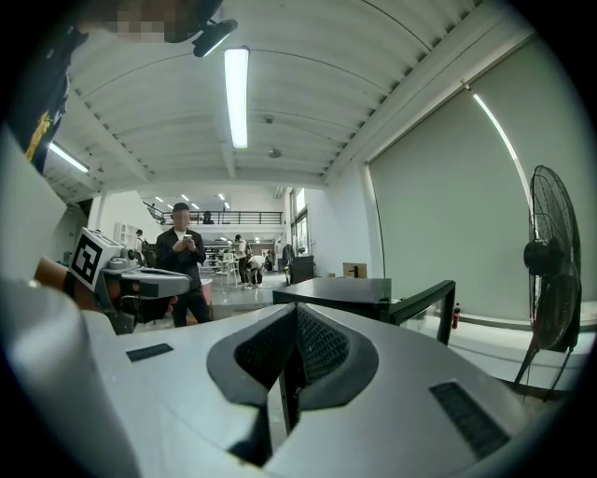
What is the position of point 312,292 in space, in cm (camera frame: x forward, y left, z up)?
(44.8, -4.8, -18.8)

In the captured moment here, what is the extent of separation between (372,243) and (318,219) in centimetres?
178.6

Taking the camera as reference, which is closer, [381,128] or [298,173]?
[381,128]

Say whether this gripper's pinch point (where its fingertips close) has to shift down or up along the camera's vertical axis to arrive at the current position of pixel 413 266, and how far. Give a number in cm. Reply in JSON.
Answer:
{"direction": "down", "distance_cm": 30.5}

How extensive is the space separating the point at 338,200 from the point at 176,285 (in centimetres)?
269.5

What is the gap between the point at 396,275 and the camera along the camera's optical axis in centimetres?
159.9

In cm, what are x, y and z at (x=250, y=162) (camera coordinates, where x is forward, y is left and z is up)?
(236.9, 89.8, 136.8)

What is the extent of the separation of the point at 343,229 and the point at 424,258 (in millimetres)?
1380

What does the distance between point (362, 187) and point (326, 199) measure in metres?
1.129

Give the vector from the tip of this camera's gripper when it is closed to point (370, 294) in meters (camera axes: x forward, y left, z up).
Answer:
(0.248, -0.211, -0.112)

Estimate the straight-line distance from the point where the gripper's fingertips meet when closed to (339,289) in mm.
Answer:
402

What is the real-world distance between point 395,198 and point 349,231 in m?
0.899

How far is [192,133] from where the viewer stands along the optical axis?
4.715 ft

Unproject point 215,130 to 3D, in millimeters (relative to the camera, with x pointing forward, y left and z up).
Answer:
(1503, 1161, 1473)

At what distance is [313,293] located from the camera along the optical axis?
0.433 m

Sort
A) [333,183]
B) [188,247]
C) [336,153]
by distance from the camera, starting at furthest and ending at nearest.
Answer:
[333,183]
[336,153]
[188,247]

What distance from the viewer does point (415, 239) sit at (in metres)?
1.353

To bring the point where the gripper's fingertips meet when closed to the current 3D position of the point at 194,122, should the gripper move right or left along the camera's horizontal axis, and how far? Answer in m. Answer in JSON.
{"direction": "left", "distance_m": 1.364}

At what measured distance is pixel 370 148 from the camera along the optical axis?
67.16 inches

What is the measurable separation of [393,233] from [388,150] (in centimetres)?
116.6

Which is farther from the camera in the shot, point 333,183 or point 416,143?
point 333,183

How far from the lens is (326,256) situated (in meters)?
3.086

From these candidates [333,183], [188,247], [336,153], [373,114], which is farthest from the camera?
[333,183]

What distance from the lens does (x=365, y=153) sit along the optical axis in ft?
5.978

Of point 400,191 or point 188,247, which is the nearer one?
point 188,247

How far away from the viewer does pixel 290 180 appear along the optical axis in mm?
2768

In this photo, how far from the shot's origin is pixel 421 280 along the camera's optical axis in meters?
1.265
